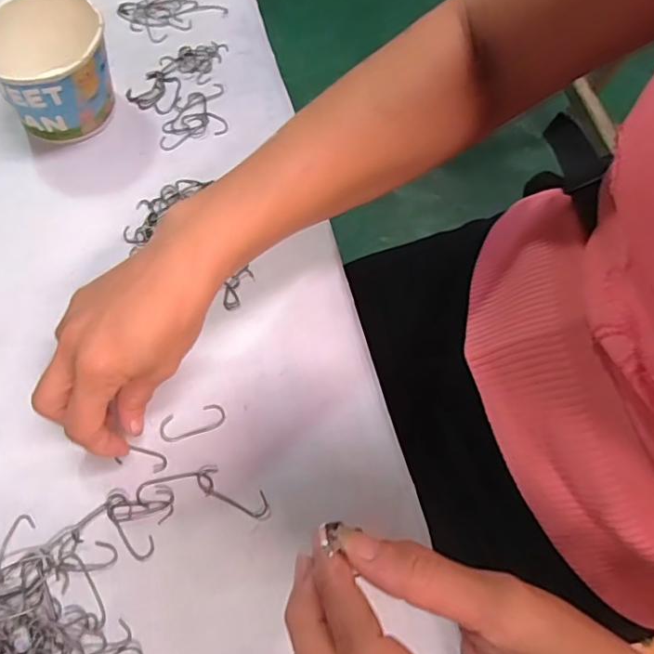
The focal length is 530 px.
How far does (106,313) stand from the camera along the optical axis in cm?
25.6

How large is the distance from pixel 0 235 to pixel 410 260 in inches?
13.19

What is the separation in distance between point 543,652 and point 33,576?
25.5 cm

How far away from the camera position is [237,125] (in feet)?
1.383

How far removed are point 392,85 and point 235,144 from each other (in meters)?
0.169

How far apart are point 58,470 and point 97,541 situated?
0.048 metres

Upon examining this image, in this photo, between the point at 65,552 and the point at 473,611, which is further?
the point at 65,552

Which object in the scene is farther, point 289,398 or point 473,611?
point 289,398

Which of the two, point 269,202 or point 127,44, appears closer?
point 269,202

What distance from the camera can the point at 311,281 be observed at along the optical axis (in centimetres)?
37.5

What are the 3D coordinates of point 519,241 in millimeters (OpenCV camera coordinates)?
(123, -59, 379)

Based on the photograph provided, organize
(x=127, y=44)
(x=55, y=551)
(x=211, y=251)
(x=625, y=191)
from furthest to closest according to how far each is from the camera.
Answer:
(x=127, y=44)
(x=55, y=551)
(x=211, y=251)
(x=625, y=191)

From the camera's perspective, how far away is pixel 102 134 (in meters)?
0.401

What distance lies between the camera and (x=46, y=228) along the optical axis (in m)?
0.368

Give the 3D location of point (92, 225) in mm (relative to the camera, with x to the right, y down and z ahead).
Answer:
(-177, -77, 374)

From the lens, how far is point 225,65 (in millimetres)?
444

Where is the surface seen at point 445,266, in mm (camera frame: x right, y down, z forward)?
(95, -53, 470)

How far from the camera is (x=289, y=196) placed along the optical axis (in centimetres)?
28.1

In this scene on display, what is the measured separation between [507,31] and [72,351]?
0.874 ft

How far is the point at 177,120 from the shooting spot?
415mm

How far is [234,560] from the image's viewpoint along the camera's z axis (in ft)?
1.008

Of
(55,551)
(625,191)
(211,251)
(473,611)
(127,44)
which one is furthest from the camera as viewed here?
(127,44)

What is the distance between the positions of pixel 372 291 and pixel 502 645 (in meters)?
0.314
